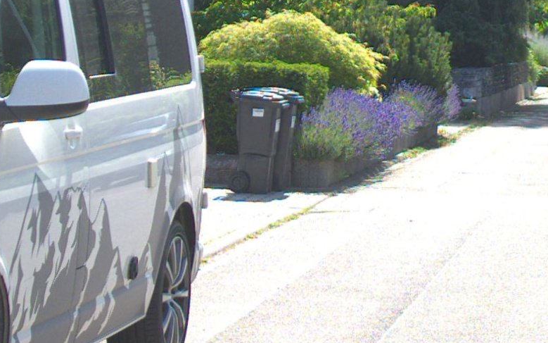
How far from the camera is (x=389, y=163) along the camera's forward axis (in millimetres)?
26768

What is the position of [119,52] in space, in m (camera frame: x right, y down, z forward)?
(-0.61, -0.47, 9.54)

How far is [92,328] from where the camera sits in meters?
9.25

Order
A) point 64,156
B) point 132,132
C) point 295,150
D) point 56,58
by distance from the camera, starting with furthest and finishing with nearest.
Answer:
1. point 295,150
2. point 132,132
3. point 64,156
4. point 56,58

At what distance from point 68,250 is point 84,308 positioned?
0.33 m

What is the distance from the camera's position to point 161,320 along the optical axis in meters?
10.4

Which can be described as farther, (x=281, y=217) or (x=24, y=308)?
(x=281, y=217)

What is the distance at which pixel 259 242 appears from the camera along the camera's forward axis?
56.6 feet

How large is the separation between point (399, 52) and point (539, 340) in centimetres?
2134

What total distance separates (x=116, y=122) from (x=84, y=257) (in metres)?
0.64

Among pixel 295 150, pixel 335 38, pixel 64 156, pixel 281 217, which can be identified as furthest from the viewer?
pixel 335 38

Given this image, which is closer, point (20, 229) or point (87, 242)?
point (20, 229)

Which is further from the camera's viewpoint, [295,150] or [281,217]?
[295,150]

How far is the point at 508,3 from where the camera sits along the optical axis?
48825 mm

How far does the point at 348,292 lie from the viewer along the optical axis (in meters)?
13.7

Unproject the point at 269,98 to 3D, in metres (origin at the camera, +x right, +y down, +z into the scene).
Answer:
(-0.04, -0.67, 22.26)

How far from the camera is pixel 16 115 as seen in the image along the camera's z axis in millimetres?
8032

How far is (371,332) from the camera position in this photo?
1197 centimetres

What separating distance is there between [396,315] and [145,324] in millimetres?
2628

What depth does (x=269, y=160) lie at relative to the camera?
22.3 metres

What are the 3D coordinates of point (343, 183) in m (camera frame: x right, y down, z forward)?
(0.68, 0.11, 23.44)

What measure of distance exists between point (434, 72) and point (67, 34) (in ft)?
80.5

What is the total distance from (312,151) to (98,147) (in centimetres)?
1440
